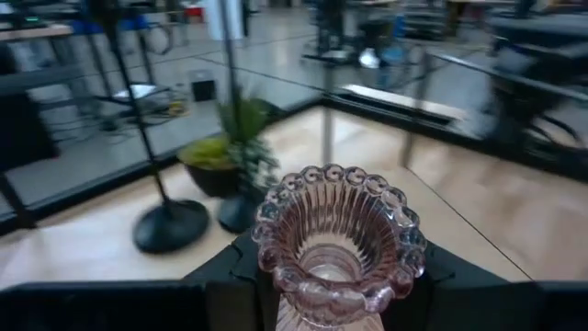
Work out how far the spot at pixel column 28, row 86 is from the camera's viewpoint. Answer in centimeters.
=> 224.6 cm.
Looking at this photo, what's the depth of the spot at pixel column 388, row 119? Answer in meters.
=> 0.602 m.
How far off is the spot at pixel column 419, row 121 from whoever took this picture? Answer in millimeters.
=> 568 mm.
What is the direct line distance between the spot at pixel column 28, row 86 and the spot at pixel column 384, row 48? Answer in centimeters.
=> 344.6 cm.
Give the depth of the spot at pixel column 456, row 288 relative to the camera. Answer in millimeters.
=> 54 mm.
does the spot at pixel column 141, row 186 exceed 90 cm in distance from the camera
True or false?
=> False.
